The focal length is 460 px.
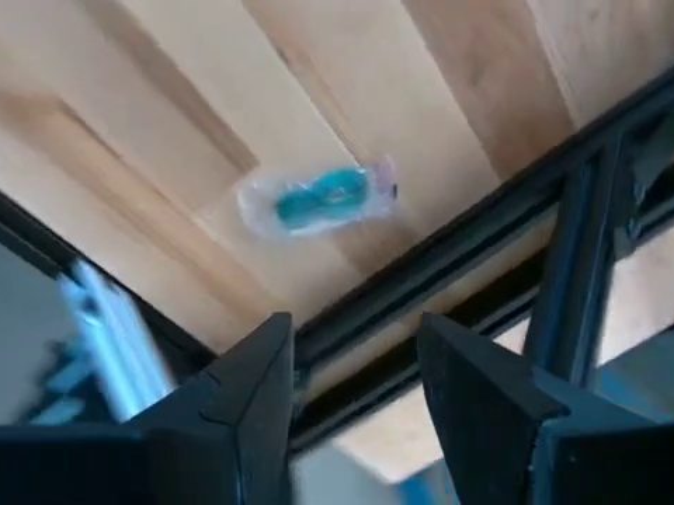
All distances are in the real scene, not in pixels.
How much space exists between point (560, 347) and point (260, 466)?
0.128 m

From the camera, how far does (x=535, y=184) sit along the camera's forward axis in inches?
8.99

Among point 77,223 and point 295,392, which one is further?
point 295,392

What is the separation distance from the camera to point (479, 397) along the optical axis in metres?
0.075

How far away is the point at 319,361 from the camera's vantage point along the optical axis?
0.828 feet

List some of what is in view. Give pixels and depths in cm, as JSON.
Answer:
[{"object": "blue sweet", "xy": [318, 199], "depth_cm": 21.9}]

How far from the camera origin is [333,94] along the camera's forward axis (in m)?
0.199

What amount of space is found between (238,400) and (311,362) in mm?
193

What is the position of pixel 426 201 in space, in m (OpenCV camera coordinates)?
(0.046, -0.026, 0.236)

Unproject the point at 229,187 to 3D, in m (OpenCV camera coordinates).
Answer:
(-0.050, -0.031, 0.211)

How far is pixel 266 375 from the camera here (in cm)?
7.2

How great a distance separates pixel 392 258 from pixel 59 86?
0.174 meters

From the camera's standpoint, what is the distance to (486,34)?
19.9cm

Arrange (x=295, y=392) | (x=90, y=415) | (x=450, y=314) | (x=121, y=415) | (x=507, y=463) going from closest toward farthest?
1. (x=507, y=463)
2. (x=121, y=415)
3. (x=295, y=392)
4. (x=450, y=314)
5. (x=90, y=415)

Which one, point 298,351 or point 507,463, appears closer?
point 507,463

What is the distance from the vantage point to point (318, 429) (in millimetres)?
286

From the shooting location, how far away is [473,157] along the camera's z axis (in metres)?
0.229

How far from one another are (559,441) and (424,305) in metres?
0.210
